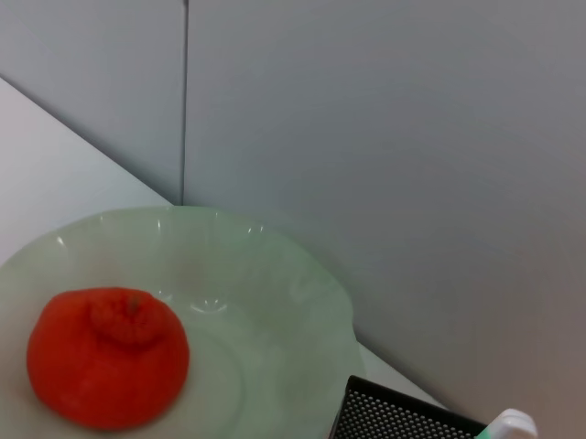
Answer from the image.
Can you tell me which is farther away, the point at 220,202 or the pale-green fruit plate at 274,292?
point at 220,202
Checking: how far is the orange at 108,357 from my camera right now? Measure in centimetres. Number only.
28.9
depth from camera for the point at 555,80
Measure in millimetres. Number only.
244
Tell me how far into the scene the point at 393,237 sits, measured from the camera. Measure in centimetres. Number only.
34.0
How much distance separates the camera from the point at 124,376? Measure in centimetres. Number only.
29.0
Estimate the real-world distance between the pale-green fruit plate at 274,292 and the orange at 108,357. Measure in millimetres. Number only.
116
